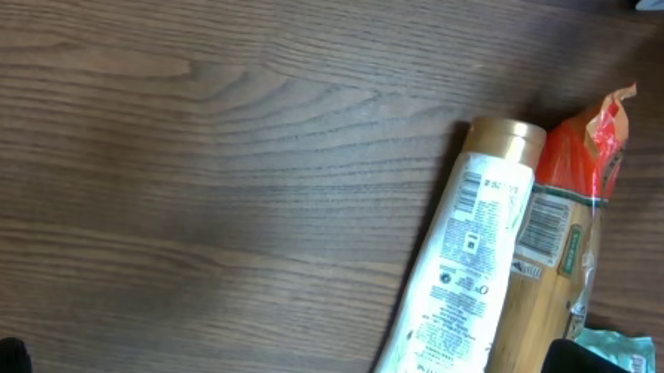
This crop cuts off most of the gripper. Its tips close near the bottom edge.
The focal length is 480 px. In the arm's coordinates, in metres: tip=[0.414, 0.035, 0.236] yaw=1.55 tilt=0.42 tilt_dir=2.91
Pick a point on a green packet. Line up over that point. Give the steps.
Green packet: at (627, 351)
Going straight down, the gripper lands at: (244, 229)
Offset right in the image ≈ 0.287 m
Offset up in the image ≈ -0.091 m
Image right, in the arm's axes = (cos(yaw), sin(yaw)) = (cos(1.55), sin(1.55)) = (0.021, 1.000)
Image up, in the arm's axes = (-sin(yaw), cos(yaw)) = (-1.000, 0.021)
Move = offset right × image right + offset up × image up = 0.287 × (0.021, 1.000) + (-0.091) × (-1.000, 0.021) = (0.097, 0.285) m
Goal = tip + move = (0.414, 0.035) + (0.097, 0.285) = (0.511, 0.320) m
Length of the move = √(0.097² + 0.285²) = 0.301 m
Lined up before the move (within 0.02 m)? 0.301 ≥ 0.02, so no
